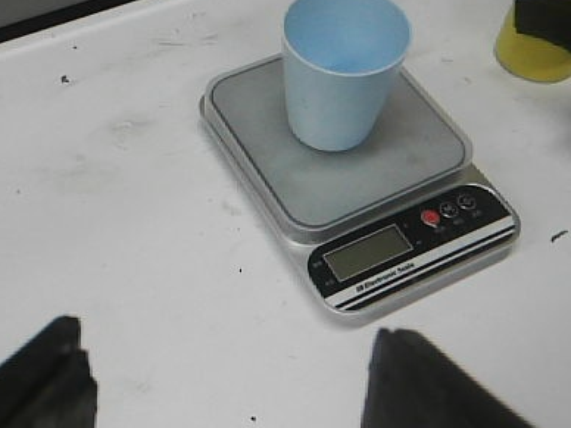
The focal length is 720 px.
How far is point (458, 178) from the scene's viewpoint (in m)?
0.49

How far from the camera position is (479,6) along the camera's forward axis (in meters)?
0.63

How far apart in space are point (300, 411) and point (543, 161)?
0.26 m

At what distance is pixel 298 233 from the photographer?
441 mm

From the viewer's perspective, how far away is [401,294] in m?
0.44

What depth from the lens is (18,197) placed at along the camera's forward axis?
479mm

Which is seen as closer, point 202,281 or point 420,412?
point 420,412

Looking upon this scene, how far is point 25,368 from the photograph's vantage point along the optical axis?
0.10 metres

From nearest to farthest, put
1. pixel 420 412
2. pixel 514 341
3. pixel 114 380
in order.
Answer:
pixel 420 412, pixel 114 380, pixel 514 341

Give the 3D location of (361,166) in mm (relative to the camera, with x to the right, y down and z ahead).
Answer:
(49, -30, 467)

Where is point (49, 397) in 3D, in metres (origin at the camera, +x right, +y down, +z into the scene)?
(-0.031, 0.024, 0.095)

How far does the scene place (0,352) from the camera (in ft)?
1.37

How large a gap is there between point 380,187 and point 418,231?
3.7cm

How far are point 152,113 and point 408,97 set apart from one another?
0.609 feet

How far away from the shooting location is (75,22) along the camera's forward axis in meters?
0.58

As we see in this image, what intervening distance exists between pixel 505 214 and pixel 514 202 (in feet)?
0.12

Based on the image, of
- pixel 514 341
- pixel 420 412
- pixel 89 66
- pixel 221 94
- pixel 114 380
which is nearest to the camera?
pixel 420 412

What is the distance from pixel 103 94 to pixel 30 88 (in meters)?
0.06

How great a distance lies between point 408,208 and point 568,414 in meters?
0.15

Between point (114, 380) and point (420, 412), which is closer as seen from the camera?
point (420, 412)

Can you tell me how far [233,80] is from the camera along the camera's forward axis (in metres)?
0.50

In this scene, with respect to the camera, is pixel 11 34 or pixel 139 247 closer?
pixel 139 247

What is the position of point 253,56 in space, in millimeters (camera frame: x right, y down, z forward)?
(-25, -126, 574)
